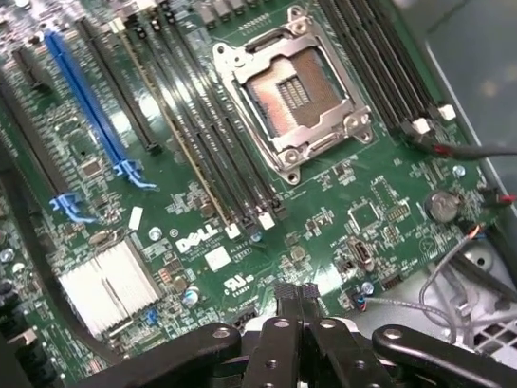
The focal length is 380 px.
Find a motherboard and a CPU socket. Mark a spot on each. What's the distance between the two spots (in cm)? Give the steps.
Motherboard: pixel (191, 119), depth ≈ 23.3 cm
CPU socket: pixel (300, 106), depth ≈ 24.2 cm
Gap across the image ≈ 6.9 cm
Depth gap = 24.2 − 23.3 = 0.9 cm
Straight-line distance = √(gap across the image² + depth gap²) = √(6.9² + 0.9²) = 7.0 cm
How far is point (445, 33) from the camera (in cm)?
22.8
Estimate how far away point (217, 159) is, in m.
0.234
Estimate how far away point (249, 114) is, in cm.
24.0
